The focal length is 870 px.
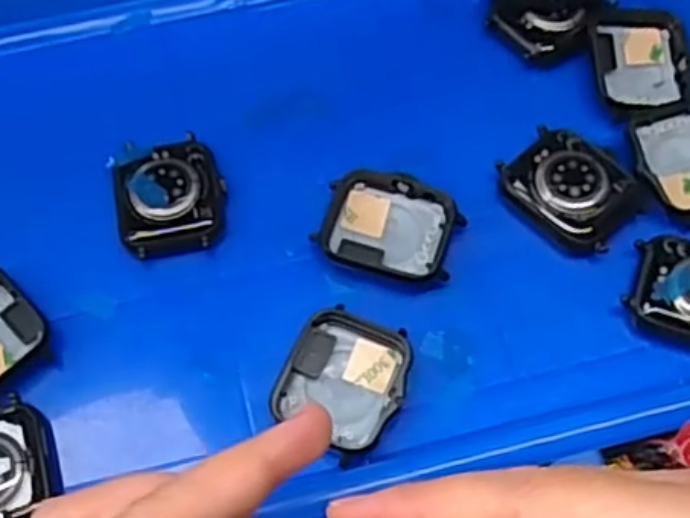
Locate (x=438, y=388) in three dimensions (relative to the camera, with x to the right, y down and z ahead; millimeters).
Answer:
(30, 42, 281)

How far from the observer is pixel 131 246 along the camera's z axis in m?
0.297

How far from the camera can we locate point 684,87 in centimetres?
33.3

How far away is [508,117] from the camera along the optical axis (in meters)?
0.331

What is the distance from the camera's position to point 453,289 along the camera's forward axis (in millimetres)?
299

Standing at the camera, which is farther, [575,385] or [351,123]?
[351,123]

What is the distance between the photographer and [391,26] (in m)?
0.354

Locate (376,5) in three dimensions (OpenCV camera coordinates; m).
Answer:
(0.012, -0.102, 0.360)

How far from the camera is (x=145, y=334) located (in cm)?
28.9

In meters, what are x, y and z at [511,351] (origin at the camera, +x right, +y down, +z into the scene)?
(0.055, 0.031, 0.287)

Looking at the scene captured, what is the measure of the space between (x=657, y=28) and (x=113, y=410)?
247 mm

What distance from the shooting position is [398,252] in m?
0.298

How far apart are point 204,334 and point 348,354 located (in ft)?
0.162

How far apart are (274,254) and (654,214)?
0.433ft

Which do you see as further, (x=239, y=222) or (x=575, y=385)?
(x=239, y=222)

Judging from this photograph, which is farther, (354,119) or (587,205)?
(354,119)

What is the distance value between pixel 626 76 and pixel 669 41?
2.4cm

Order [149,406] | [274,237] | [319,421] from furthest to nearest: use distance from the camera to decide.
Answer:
[274,237] → [149,406] → [319,421]

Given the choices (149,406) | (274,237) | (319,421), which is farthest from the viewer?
(274,237)

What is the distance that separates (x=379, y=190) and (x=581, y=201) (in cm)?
6.9

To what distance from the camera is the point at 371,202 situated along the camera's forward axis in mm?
309

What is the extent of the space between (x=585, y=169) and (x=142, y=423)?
172mm

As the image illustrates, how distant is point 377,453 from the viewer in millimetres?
267
